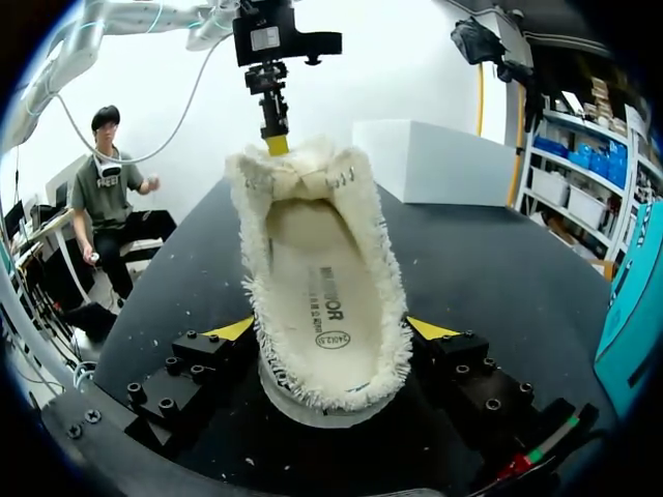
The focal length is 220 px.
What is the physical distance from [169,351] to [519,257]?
1.227 feet

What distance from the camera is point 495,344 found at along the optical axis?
0.112m

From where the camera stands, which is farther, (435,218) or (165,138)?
(165,138)

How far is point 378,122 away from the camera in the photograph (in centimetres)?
40.7

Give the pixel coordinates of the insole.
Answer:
(321,294)

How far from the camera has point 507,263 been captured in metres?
0.199

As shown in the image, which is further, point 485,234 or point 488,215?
point 488,215

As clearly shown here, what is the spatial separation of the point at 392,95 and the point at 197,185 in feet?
5.062

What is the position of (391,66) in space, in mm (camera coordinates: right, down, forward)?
(421, -1289, 1147)

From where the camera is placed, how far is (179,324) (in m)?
0.126

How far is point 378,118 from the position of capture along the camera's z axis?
4.406ft

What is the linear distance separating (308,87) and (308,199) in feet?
4.685

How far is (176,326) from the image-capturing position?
0.405ft

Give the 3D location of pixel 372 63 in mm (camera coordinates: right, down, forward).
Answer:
(282, -1289, 1136)

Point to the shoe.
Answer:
[315,259]

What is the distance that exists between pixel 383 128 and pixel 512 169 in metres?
0.309

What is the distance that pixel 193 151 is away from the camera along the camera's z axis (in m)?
1.204

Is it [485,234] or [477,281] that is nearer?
[477,281]

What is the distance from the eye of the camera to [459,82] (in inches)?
46.62
